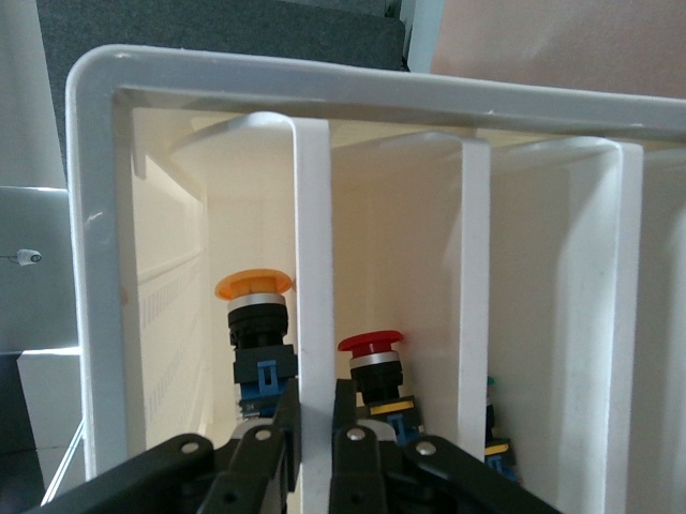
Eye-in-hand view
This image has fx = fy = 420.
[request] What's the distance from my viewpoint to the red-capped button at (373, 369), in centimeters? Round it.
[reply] 24
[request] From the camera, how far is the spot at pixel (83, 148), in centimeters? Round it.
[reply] 12
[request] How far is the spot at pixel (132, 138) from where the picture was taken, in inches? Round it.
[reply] 5
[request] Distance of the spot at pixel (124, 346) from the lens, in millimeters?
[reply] 132
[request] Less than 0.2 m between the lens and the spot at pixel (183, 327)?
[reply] No
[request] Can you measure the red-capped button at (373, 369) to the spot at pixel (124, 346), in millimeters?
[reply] 140
